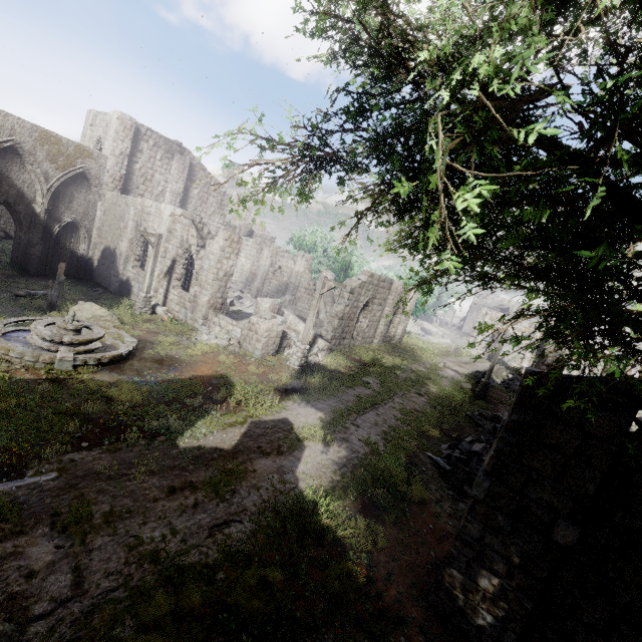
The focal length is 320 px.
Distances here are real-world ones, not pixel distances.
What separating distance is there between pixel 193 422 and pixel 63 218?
24063 millimetres

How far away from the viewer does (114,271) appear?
23.9 m

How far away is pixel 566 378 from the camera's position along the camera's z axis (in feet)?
16.1

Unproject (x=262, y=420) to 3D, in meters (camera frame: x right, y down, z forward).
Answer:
(-1.83, 3.11, 10.00)

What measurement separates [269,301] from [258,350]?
6.98m

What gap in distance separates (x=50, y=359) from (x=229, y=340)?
765 centimetres

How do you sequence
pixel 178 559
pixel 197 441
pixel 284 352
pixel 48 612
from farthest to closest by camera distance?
pixel 284 352, pixel 197 441, pixel 178 559, pixel 48 612

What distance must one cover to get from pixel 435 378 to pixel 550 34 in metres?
21.9

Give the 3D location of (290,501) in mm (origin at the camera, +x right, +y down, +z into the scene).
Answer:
(-686, 4036, 7195)

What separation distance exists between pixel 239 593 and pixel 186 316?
1676cm

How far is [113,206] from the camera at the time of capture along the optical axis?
2491cm

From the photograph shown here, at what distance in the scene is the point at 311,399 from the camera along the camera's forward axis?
1274cm

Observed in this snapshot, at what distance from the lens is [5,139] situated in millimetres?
19828

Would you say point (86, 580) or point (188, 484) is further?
point (188, 484)

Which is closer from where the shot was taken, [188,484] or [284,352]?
[188,484]

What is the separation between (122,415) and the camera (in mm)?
8531

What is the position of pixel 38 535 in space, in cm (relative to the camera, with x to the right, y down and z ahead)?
(-442, 335, 502)

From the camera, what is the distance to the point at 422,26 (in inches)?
104

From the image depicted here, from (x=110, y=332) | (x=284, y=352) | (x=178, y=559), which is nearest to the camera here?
(x=178, y=559)

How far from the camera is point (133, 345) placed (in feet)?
40.1

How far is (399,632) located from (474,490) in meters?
2.58

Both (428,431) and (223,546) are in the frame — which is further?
(428,431)

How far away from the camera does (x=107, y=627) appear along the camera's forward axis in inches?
163
